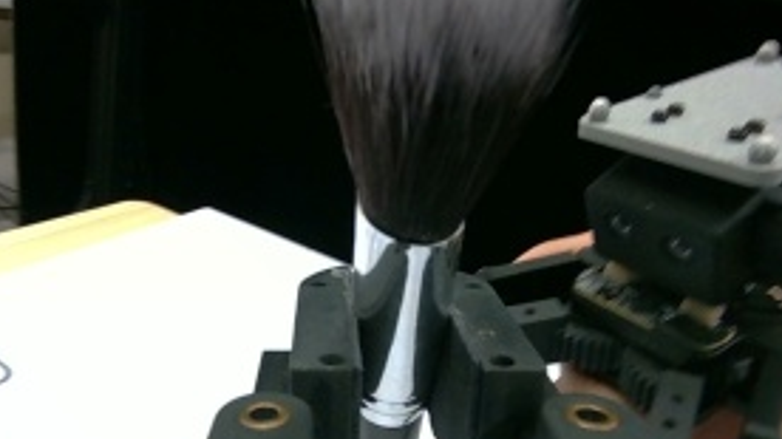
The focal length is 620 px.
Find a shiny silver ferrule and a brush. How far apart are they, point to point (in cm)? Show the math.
Shiny silver ferrule: at (403, 273), depth ~ 8.3 cm
Brush: at (443, 9), depth ~ 6.2 cm
Difference across the image ~ 2.7 cm
Depth difference = 8.3 - 6.2 = 2.1 cm
Total distance = sqrt(difference across the image**2 + depth difference**2) = sqrt(2.7**2 + 2.1**2) = 3.4 cm
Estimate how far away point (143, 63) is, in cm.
129.9
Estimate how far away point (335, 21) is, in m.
0.07
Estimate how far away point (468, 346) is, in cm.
8.1
